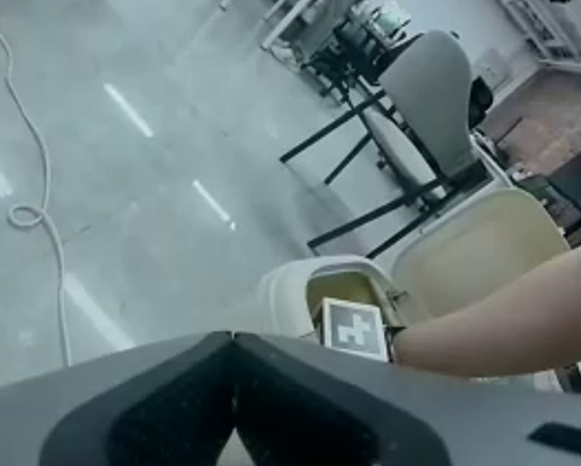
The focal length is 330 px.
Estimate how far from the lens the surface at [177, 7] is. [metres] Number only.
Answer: 1.601
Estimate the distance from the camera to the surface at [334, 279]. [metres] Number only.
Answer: 0.450
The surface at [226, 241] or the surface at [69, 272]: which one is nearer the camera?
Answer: surface at [69, 272]
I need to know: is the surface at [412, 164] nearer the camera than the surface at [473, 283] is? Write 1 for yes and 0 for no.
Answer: 0
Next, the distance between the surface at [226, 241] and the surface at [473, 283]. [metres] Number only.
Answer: 0.626
